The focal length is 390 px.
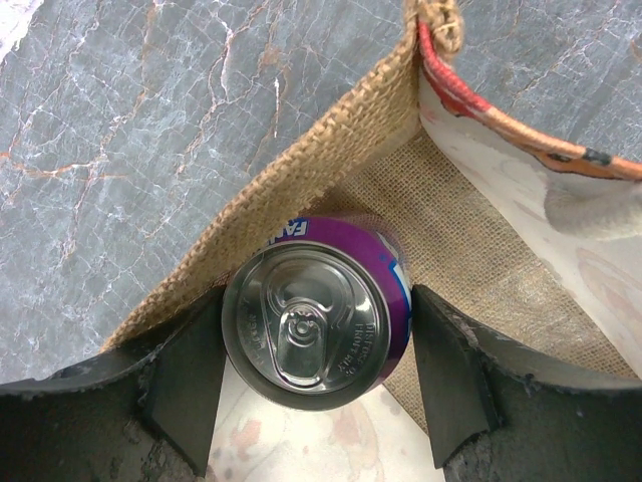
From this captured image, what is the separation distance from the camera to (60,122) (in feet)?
0.847

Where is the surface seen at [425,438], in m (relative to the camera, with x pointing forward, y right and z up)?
(0.229, 0.058, -0.117)

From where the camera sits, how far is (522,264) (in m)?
0.207

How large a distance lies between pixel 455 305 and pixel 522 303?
0.034 meters

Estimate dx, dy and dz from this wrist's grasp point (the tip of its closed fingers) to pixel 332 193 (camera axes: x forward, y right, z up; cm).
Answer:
(7.3, 0.5, 4.6)

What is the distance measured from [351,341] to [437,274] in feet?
0.365

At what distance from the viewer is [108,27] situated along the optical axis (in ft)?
0.789

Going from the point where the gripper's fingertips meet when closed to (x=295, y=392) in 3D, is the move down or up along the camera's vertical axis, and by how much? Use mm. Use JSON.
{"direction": "down", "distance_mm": 29}

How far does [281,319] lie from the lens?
12.4 centimetres

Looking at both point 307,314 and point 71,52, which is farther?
point 71,52

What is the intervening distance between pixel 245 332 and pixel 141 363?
0.050 meters

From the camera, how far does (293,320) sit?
123 millimetres

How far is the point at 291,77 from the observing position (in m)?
0.223

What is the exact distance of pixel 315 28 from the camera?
0.707 ft

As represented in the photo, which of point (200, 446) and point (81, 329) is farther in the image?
point (81, 329)

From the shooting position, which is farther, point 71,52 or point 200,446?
point 71,52

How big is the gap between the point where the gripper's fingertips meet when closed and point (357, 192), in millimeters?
87

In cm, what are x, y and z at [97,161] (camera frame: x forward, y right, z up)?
(25.7, -15.2, 5.2)

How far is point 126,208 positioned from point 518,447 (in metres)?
0.260

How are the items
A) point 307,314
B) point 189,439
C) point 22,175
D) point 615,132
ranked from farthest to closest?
point 22,175, point 615,132, point 307,314, point 189,439

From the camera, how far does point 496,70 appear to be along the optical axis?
200 millimetres

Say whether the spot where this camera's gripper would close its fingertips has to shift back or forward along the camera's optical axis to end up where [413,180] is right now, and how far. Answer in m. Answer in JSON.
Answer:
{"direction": "forward", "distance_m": 0.064}

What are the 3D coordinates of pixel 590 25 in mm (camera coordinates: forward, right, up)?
(188, 128, 104)

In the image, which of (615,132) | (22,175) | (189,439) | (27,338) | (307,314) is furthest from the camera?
(27,338)

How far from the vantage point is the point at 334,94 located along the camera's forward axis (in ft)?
0.719

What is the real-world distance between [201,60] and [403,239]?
16.0 centimetres

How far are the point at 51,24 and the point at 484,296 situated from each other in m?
0.314
